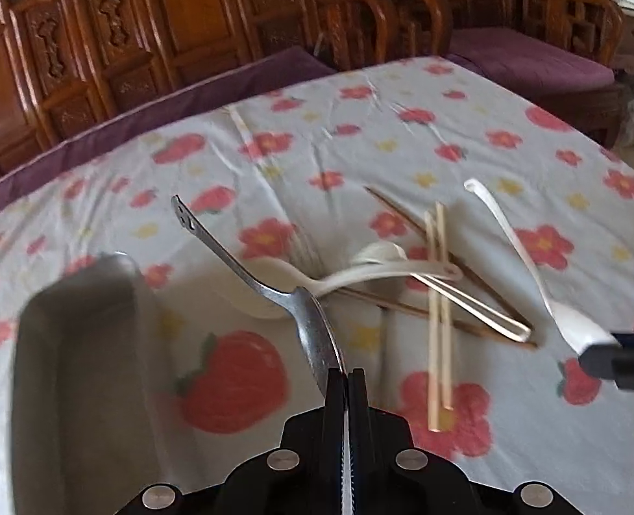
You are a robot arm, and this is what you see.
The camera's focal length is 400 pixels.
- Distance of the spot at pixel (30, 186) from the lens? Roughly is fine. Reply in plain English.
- The z-distance from the camera to the spot at pixel (30, 186) is 85 centimeters.
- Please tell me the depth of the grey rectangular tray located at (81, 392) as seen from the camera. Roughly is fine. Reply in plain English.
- Relative to the camera, the grey rectangular tray located at (81, 392) sits at a depth of 27 centimeters.
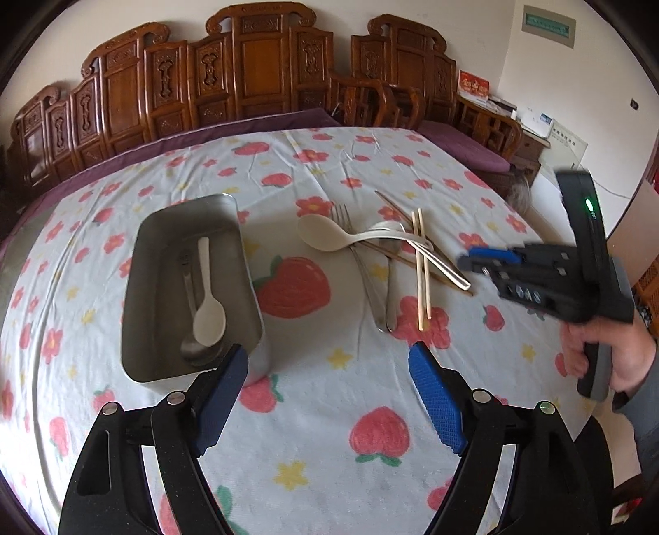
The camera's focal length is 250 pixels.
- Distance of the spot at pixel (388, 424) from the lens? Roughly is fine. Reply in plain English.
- The z-distance from the camera to the spot at pixel (388, 424) is 18 centimeters.
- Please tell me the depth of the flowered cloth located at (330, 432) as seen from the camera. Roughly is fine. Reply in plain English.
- Relative to the camera, the flowered cloth located at (330, 432) sits at a depth of 17 centimeters.
